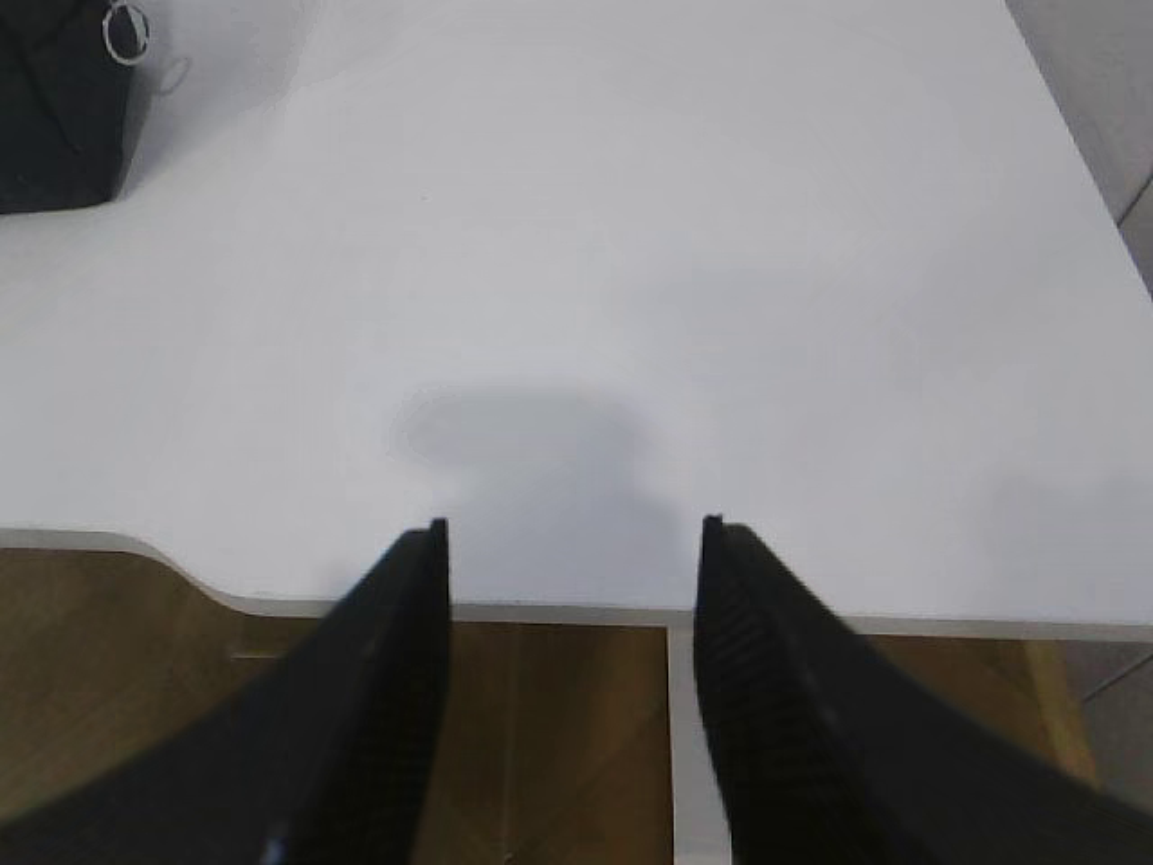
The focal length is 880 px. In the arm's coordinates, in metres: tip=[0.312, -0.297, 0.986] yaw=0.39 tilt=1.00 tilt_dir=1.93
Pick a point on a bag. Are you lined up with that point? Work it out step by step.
Bag: at (69, 53)
Where the gripper would land if it went straight down: (525, 812)
Offset right in the picture ~ -0.216 m
Offset up in the picture ~ 0.314 m
Picture right, in the arm's axes = (cos(yaw), sin(yaw)) = (cos(0.39), sin(0.39)) = (0.925, 0.380)
Picture up, in the arm's axes = (-sin(yaw), cos(yaw)) = (-0.380, 0.925)
Move = offset right * picture right + offset up * picture up = -0.216 * (0.925, 0.380) + 0.314 * (-0.380, 0.925) = (-0.319, 0.208) m
Goal = tip + move = (0.312, -0.297) + (-0.319, 0.208) = (-0.007, -0.089) m
Distance to move = sqrt((-0.319)**2 + 0.208**2) = 0.381 m
Lined up (within 0.02 m)? 0.381 >= 0.02, so no
